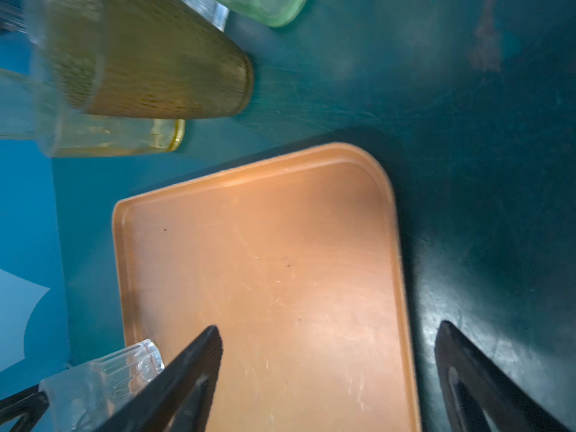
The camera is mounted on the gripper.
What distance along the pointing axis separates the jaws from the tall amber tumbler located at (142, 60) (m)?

0.076m

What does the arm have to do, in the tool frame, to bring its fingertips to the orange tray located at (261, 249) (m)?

Left: 0.046m; down: 0.033m; forward: 0.094m

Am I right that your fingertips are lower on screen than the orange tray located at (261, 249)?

Yes

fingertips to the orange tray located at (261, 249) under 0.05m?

No

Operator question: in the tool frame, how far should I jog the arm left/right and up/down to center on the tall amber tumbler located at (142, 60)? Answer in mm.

Left: 88mm; up: 90mm

